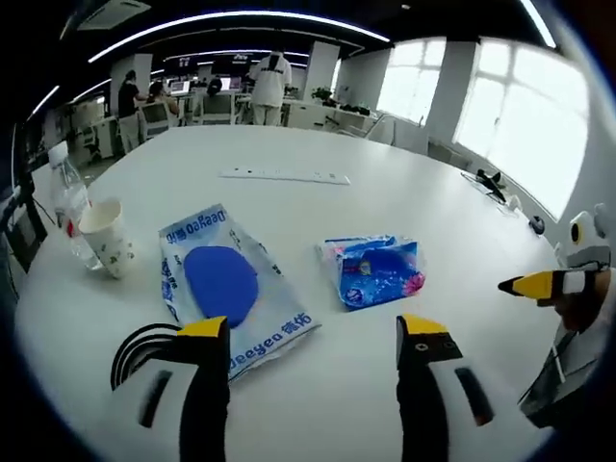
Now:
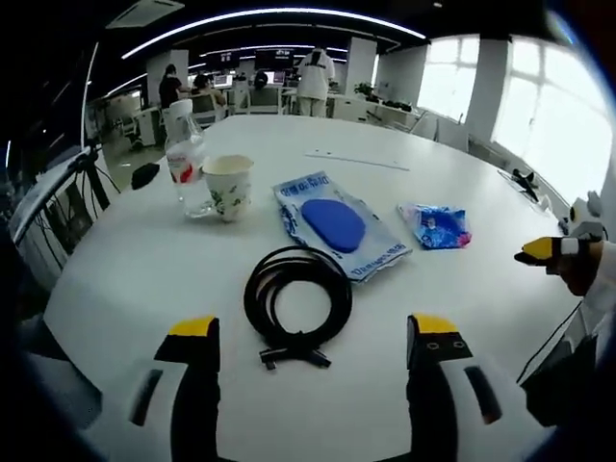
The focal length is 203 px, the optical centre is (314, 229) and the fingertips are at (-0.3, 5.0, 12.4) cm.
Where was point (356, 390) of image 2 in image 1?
out of view
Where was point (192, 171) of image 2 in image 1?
[73, 226]
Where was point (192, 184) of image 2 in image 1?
[76, 238]
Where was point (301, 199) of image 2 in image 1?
[187, 247]
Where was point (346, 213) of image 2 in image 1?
[237, 266]
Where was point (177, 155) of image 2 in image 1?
[58, 209]
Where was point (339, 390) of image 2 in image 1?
out of view
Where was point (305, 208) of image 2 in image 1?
[188, 261]
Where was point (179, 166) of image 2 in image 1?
[63, 220]
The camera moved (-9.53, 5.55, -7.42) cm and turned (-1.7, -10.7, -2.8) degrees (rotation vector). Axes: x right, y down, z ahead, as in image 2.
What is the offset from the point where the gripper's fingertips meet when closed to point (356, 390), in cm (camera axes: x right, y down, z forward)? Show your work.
In image 1: out of view, so can't triangulate
Depth ≈ 13.3 cm
Right of the camera ≈ 3.7 cm
Down from the camera ≈ 14.0 cm
From the fingertips = (right, down, depth) - fingertips = (3.7, 14.0, 13.3) - (-0.3, 5.0, 12.4) = (4.0, 9.0, 0.9) cm
Between the fingers? no
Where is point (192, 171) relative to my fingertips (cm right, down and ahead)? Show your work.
In image 1: (73, 226)
Lens distortion: too large to triangulate
Depth ≈ 22.7 cm
Right of the camera ≈ -16.1 cm
Down from the camera ≈ -7.7 cm
From the fingertips = (right, down, depth) - fingertips = (-16.1, -7.7, 22.7) - (-0.3, 5.0, 12.4) = (-15.8, -12.7, 10.3) cm
Between the fingers? no
